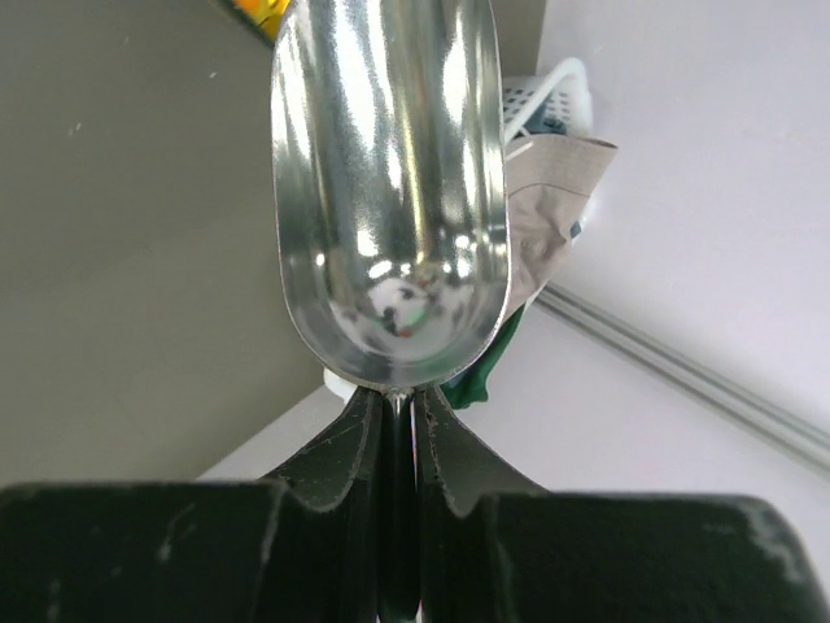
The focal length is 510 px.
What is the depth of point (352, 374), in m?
0.120
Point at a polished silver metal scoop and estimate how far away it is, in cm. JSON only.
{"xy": [387, 85], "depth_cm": 11.0}
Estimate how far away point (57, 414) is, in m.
0.354
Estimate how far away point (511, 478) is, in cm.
7.7
